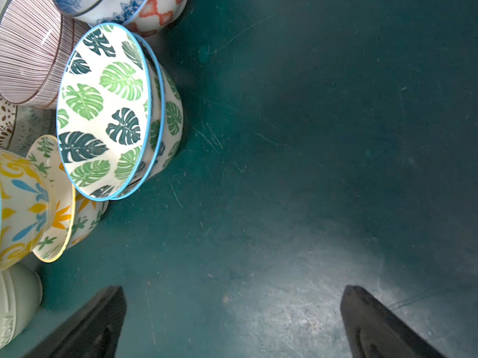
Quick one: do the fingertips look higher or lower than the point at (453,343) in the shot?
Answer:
Higher.
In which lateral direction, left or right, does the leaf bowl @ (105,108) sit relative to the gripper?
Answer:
Left.
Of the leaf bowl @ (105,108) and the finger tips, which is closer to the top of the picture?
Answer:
The leaf bowl @ (105,108).
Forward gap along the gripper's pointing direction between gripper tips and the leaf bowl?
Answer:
Approx. 0.170 m.
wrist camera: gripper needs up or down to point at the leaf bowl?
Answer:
Up.
